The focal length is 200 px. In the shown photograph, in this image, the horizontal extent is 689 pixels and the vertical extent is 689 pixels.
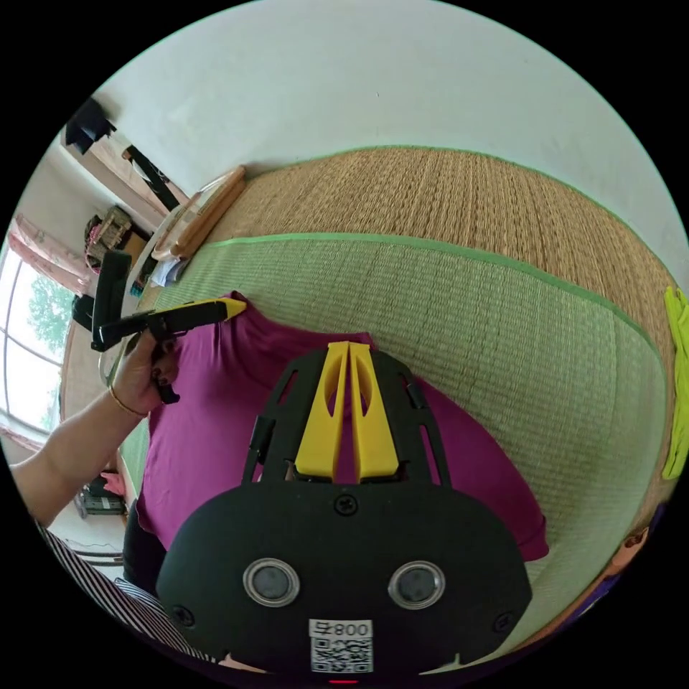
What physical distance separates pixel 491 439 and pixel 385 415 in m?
0.116

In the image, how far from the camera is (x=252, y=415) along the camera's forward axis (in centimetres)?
20.1

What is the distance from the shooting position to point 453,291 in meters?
0.171

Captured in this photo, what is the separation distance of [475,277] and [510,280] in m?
0.038

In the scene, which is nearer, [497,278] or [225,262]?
[497,278]

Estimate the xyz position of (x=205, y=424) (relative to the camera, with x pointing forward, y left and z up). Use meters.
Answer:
(0.223, 0.193, -0.103)

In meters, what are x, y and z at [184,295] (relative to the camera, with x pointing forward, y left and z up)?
(0.355, 0.368, 0.121)

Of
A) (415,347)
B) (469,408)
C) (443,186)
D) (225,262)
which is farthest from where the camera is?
(225,262)

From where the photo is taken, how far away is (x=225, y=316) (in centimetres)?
22.5

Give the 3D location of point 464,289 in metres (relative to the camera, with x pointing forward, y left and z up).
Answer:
(0.168, -0.113, 0.057)

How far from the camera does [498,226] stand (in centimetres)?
16.9

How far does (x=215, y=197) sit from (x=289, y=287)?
419 millimetres

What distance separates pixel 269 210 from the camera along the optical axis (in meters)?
0.322

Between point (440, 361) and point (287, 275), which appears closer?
point (440, 361)

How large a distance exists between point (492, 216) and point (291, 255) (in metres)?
0.269

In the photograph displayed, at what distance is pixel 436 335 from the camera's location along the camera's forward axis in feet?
0.547

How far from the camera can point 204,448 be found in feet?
0.699

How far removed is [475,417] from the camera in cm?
13.8

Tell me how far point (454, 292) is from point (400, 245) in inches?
3.20

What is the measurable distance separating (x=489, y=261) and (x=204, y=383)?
15.23 inches

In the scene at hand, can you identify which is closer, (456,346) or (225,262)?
(456,346)

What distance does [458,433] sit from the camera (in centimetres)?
13.3

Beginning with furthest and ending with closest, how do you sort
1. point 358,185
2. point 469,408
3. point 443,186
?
1. point 358,185
2. point 443,186
3. point 469,408
